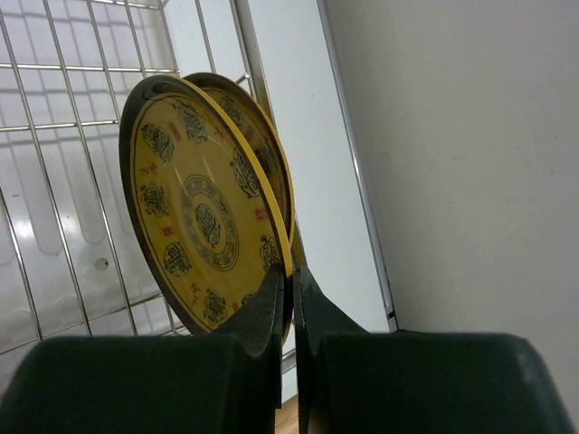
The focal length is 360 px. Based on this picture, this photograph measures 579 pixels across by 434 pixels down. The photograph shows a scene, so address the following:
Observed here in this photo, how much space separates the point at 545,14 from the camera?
337mm

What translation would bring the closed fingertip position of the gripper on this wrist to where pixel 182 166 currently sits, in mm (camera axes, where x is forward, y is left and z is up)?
(47, 60, 52)

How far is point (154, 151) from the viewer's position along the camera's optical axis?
20.4 cm

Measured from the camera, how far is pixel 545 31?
1.112 ft

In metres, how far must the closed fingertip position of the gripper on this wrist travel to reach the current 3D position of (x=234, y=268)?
0.047

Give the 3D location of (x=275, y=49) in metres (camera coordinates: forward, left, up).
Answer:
(0.404, 0.024, 0.197)

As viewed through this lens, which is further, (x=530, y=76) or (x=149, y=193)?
(x=530, y=76)

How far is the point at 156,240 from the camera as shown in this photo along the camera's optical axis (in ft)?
0.729

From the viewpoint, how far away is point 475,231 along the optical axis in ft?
1.428

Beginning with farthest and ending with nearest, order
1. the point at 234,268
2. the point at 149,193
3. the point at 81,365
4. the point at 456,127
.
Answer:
1. the point at 456,127
2. the point at 149,193
3. the point at 234,268
4. the point at 81,365

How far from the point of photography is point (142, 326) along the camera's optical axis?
277 millimetres

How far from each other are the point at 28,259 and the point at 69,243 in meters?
0.026

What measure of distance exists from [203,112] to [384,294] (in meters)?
0.418

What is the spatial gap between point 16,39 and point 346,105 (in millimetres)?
361

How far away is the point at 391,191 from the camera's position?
0.512 m

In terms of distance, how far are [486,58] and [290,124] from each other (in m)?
0.224

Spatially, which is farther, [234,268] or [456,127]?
[456,127]

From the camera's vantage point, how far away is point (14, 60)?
0.778 ft

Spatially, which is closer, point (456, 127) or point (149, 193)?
point (149, 193)

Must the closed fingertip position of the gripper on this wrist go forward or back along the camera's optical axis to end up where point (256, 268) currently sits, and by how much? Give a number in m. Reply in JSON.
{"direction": "forward", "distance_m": 0.024}

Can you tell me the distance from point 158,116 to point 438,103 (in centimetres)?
35.8

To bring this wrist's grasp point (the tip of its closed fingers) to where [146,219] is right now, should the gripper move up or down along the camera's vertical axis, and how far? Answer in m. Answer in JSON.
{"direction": "up", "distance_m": 0.023}

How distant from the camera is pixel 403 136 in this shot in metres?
0.477

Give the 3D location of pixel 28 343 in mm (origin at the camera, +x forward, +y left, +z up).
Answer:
(233, 177, -81)

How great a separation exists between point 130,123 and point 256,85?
0.249 feet

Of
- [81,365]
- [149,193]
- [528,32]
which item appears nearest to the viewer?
[81,365]

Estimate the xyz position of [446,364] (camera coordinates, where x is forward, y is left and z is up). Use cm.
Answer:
(3.2, -1.4, -1.3)
